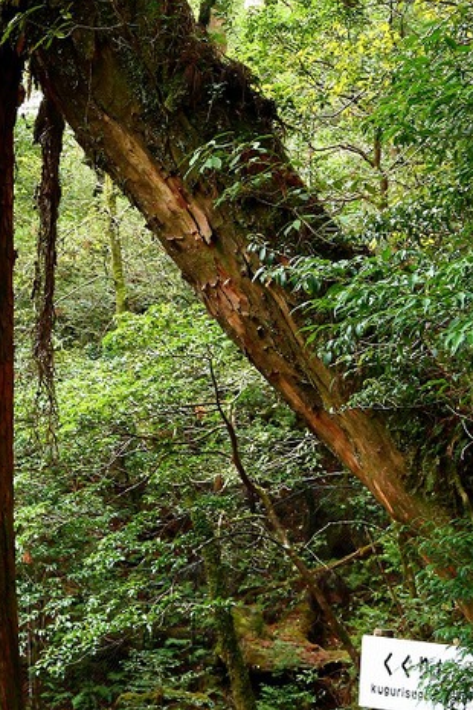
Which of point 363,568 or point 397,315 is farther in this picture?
point 363,568

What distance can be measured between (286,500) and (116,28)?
18.1 ft

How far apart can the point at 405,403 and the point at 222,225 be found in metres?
1.09

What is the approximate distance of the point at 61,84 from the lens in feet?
16.9

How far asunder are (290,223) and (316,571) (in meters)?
5.20

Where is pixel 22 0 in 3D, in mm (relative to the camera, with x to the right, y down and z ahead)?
(-1026, -1695, 5028)

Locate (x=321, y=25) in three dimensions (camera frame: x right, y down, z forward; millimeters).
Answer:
(623, -2398, 7801)

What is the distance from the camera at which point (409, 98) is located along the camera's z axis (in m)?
3.59

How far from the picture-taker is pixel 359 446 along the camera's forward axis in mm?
4745

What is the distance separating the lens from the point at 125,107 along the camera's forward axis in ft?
16.4

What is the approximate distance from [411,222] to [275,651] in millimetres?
8050

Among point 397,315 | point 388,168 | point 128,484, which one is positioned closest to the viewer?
point 397,315

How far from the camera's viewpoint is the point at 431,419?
15.2ft

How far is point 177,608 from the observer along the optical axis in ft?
31.8

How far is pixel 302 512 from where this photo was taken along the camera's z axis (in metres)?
11.2

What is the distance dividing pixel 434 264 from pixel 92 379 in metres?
5.49

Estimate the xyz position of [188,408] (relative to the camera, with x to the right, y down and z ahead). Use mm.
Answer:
(-408, 435, 9249)

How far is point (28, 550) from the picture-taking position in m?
9.36

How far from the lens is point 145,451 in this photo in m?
9.06

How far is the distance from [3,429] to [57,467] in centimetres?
436

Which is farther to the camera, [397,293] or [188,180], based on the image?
[188,180]

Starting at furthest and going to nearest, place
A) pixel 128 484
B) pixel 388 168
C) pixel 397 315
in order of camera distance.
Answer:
pixel 128 484, pixel 388 168, pixel 397 315

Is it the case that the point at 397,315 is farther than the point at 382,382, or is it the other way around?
the point at 382,382
